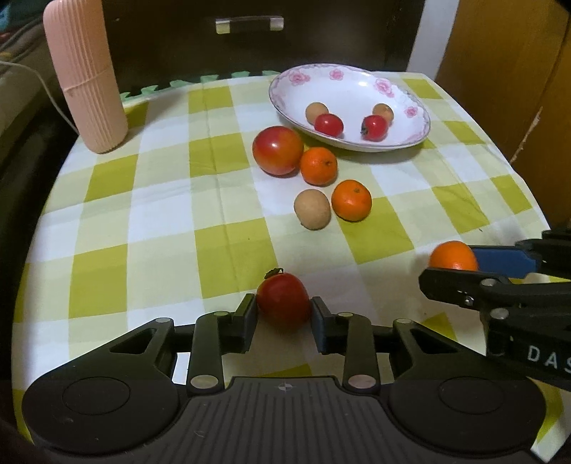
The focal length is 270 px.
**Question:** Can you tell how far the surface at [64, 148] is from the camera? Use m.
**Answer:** around 0.248 meters

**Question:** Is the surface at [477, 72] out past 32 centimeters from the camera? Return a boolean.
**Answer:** true

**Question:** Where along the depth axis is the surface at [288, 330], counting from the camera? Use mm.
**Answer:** around 161 millimeters

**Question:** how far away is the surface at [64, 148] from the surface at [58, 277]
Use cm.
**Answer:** around 20.2 centimeters

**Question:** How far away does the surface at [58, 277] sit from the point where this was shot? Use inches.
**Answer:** around 6.2 inches

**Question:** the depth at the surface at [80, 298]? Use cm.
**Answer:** around 15.3 centimeters

